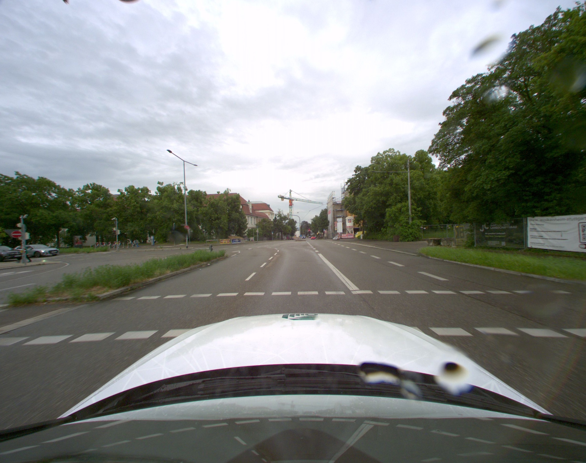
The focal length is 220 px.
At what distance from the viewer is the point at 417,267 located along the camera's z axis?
9.45 m

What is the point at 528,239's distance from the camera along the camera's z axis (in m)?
12.6

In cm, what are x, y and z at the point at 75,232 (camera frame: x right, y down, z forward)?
(-4770, 55, 4724)

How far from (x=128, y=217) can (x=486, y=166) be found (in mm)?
64333

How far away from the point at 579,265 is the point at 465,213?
9492mm

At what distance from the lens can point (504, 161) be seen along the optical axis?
419 inches

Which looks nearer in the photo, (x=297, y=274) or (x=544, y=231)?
(x=297, y=274)

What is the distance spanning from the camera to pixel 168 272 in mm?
9168

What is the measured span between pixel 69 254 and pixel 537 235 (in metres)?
43.8

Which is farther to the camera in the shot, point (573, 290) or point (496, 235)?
point (496, 235)

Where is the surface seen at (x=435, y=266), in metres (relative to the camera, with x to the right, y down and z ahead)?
(6.12, 1.58, 9.69)

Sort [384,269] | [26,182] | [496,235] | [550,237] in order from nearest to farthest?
[384,269] < [550,237] < [496,235] < [26,182]

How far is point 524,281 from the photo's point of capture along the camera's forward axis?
6.57 metres

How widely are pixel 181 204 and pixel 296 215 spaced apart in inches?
979

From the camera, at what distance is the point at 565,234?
10.8m

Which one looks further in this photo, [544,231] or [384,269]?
[544,231]

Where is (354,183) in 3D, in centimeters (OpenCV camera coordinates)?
(1042, -832, 3990)

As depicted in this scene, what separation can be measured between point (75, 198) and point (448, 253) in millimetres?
61106

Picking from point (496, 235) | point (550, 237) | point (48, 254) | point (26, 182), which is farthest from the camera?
point (26, 182)

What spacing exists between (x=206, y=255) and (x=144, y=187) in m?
47.4

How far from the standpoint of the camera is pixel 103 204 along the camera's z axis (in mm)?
47262

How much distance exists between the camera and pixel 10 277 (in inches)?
441

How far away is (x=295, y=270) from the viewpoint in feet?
29.2
